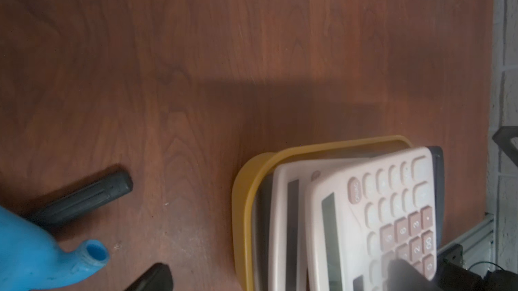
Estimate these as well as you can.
How far should the hand move laterally to line up with the calculator at 369,212? 61 mm right
How far should the end effector advance along its axis to be level with the calculator at 369,212? around 59 mm
